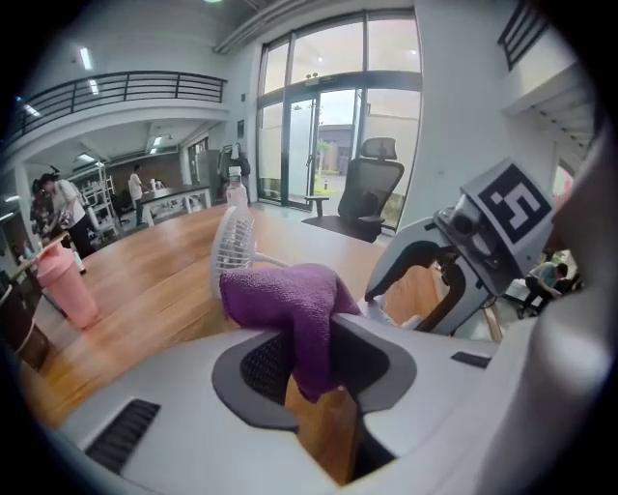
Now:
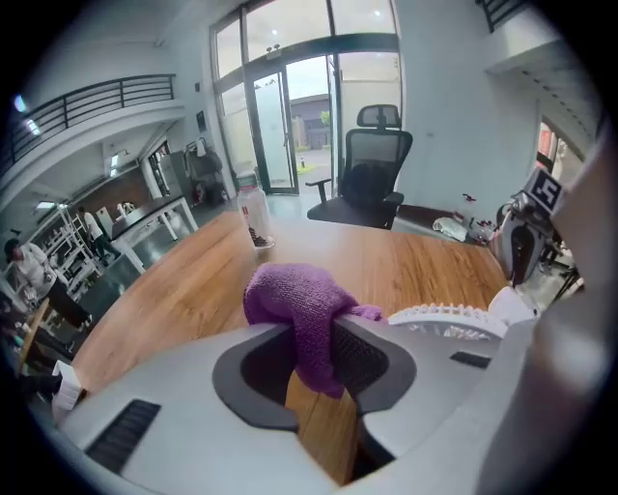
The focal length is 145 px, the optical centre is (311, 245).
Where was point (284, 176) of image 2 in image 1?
[302, 192]
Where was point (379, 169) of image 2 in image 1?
[371, 195]
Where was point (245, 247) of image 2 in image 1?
hidden
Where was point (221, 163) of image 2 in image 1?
[250, 169]
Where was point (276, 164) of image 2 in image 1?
[297, 180]
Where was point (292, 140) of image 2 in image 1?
[315, 161]
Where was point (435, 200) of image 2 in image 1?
hidden
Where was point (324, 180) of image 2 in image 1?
[323, 198]
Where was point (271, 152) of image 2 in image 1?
[295, 169]
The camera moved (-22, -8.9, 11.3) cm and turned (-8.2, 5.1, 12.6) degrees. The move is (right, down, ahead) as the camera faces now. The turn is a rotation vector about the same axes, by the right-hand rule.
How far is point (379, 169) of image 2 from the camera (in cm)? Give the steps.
Match in image 1: (371, 195)
Lens distortion: too large to triangulate
Depth by eye ≈ 95.4 cm
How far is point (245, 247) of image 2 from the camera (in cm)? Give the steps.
Match in image 1: hidden, so can't triangulate
Depth by eye ≈ 36.6 cm
